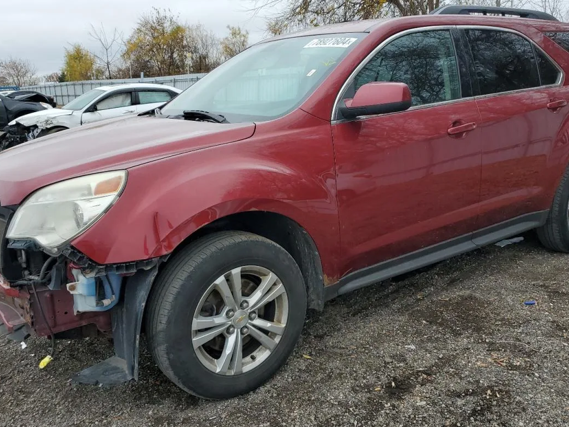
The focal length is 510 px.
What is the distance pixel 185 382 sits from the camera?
231 cm

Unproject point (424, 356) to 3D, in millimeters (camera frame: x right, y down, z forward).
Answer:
(768, 788, 2782)

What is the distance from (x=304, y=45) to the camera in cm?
318

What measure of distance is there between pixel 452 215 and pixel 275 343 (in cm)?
148

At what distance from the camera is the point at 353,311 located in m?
3.41

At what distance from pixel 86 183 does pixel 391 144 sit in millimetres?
1623

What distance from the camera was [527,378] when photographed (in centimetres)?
253

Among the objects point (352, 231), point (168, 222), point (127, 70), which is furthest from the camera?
point (127, 70)

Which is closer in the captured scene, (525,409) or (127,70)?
(525,409)

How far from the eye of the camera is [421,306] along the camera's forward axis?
3.41 metres

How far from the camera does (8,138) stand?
1104 centimetres

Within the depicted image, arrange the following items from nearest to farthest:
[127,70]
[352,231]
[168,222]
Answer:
1. [168,222]
2. [352,231]
3. [127,70]

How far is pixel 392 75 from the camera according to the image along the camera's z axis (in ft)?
9.87

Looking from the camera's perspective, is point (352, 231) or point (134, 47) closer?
point (352, 231)

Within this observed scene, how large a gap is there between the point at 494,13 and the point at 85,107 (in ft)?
28.1

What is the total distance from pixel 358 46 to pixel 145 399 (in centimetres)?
221

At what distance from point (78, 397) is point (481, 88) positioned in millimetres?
3052

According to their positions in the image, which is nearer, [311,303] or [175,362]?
[175,362]

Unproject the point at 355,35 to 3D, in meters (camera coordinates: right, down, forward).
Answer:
(0.42, -1.05, 2.99)

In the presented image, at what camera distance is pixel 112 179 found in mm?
2139

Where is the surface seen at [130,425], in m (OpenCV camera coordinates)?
(-0.71, 0.98, 2.36)

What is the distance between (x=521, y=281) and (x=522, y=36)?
5.97 feet

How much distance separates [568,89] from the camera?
3837mm
